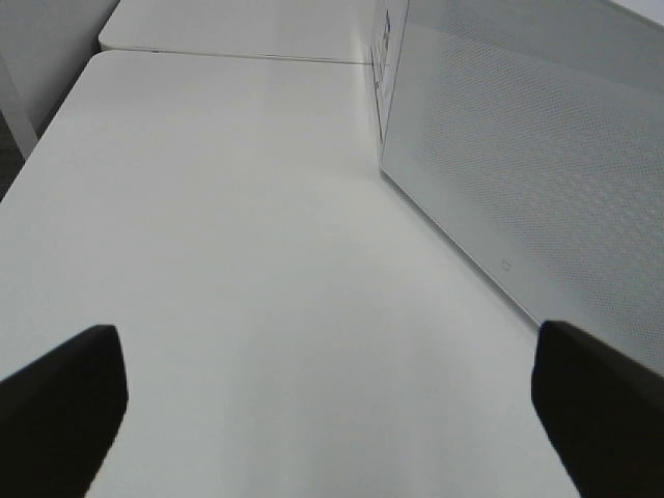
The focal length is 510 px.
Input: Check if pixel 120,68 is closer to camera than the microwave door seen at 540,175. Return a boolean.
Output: false
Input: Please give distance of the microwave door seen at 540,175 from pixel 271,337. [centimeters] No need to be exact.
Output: 22 cm
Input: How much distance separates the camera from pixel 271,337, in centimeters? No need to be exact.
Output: 39 cm
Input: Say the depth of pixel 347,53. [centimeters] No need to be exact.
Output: 70 cm
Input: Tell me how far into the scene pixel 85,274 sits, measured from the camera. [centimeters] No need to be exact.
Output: 42 cm
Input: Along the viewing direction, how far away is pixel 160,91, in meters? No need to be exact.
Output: 0.61 m
